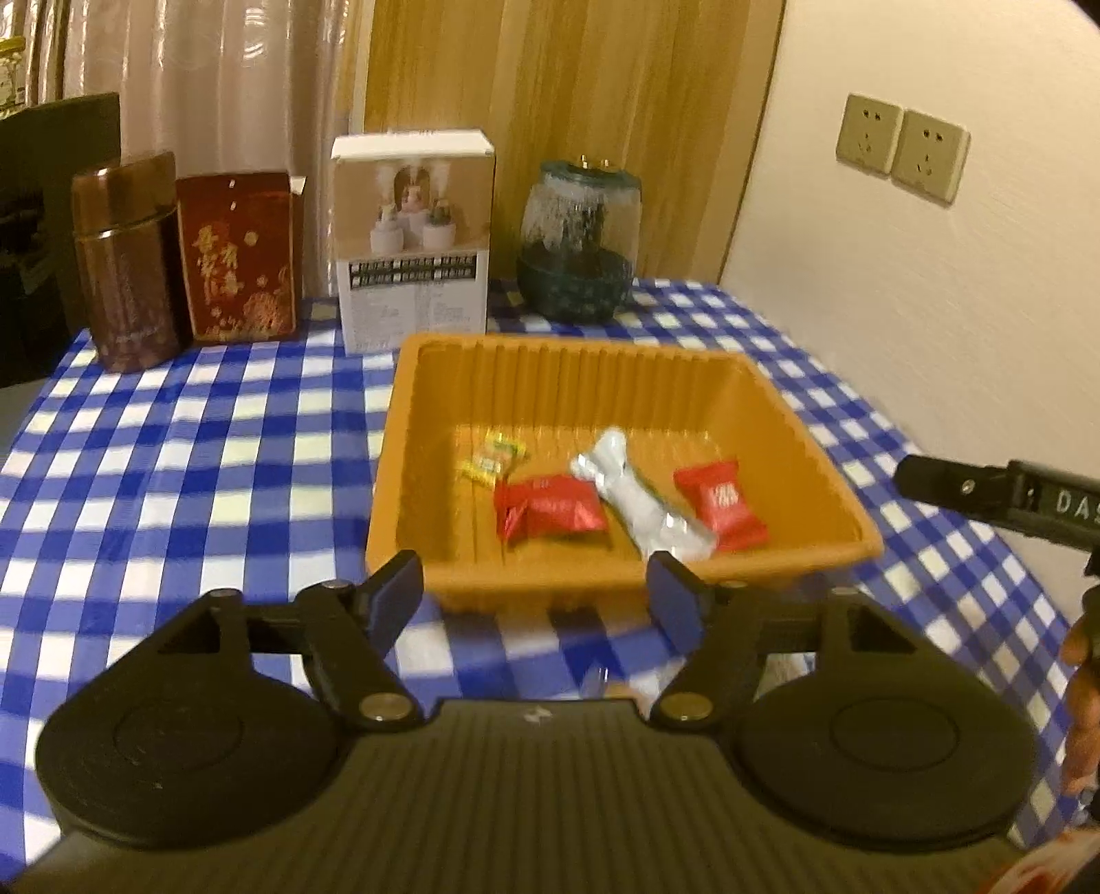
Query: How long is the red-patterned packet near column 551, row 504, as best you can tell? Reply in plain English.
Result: Approximately 6.1 cm.
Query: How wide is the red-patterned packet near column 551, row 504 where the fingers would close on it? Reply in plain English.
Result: My estimate is 3.6 cm.
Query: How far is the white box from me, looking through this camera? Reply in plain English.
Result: 37.2 cm or so.
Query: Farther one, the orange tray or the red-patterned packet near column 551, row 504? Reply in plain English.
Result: The orange tray, it's more distant.
